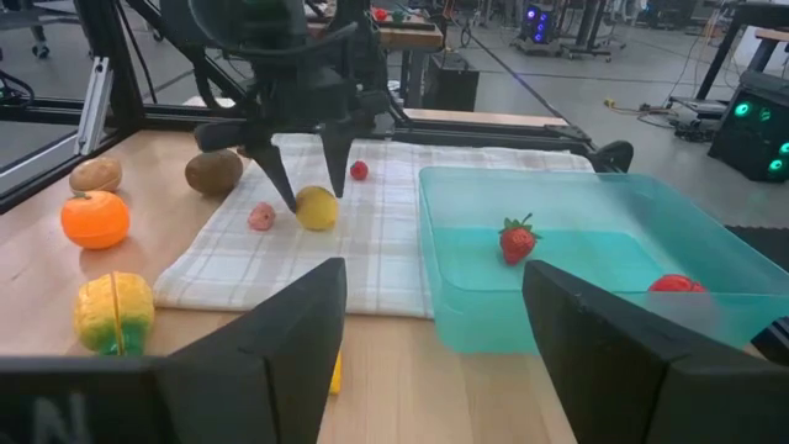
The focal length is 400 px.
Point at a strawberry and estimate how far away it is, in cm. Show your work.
Pixel: (519, 239)
Opposite edges: (501, 244), (534, 234)
Span in pixels = sqrt((534 - 501)**2 + (244 - 234)**2) = 34 px
Physical span ~ 3.2 cm
Distance = focal length * physical span / span in pixels = 400 * 3.2 / 34 = 37.6 cm
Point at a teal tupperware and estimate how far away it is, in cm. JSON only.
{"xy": [625, 233], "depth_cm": 44.4}
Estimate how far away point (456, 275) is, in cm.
37.1
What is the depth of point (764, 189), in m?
2.55
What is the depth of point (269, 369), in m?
0.06
